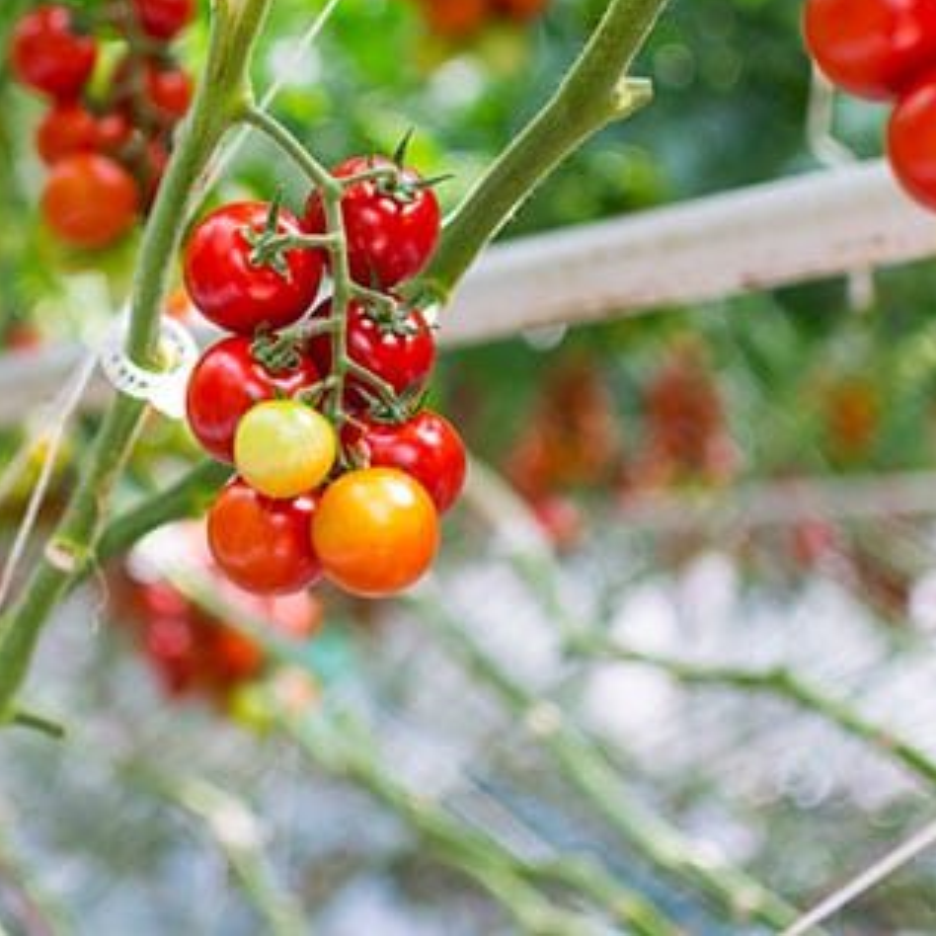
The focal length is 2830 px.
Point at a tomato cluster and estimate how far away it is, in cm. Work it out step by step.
Position in the image: (321, 398)
Opposite edges: (333, 582), (336, 170)
Span in pixels = sqrt((336 - 333)^2 + (582 - 170)^2) = 412 px
Real span ≈ 8.5 cm
Distance from the camera = focal length * real span / span in pixels = 2830 * 8.5 / 412 = 58.4 cm
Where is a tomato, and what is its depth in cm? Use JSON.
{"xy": [878, 19], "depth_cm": 51.9}
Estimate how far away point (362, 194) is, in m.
0.58
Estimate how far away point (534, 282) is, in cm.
83.1
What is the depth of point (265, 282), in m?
0.58
